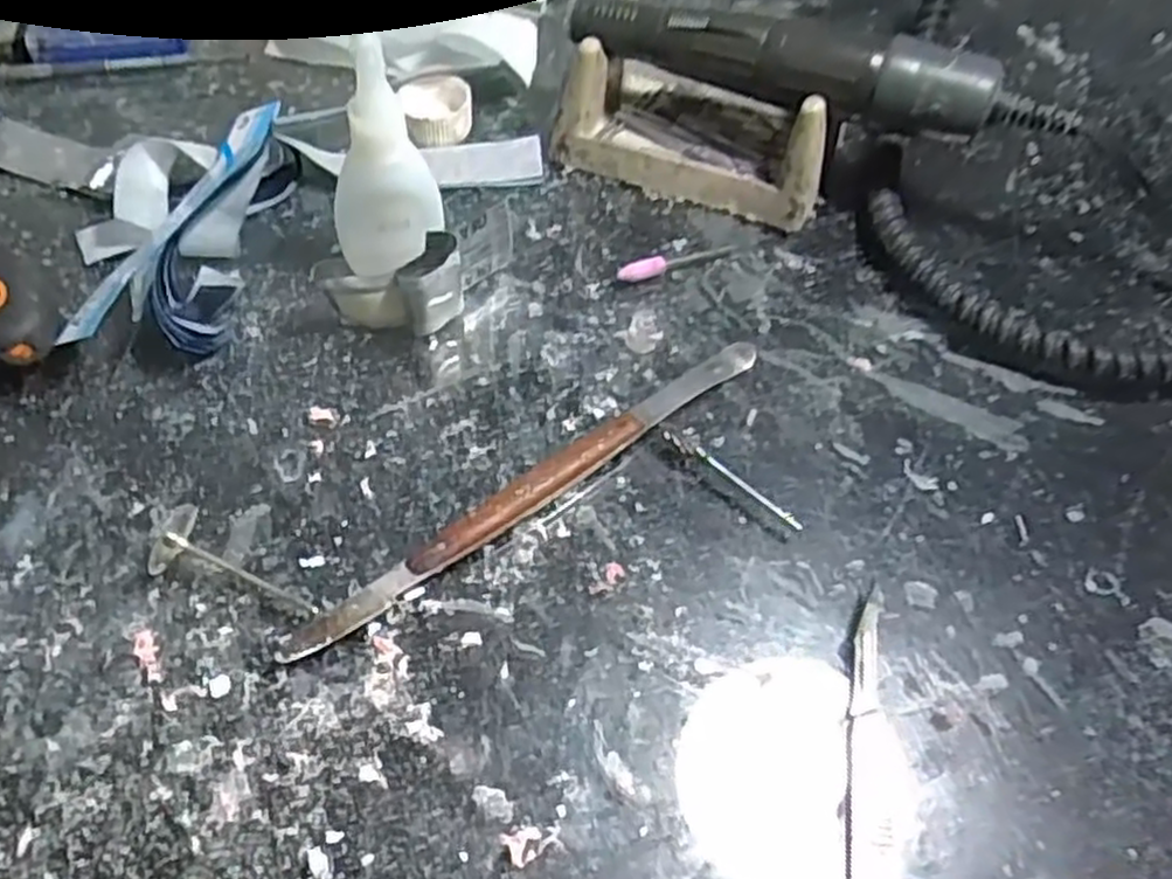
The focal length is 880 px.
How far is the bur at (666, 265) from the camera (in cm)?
31.0
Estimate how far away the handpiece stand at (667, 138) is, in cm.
32.7
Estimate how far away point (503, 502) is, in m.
0.256
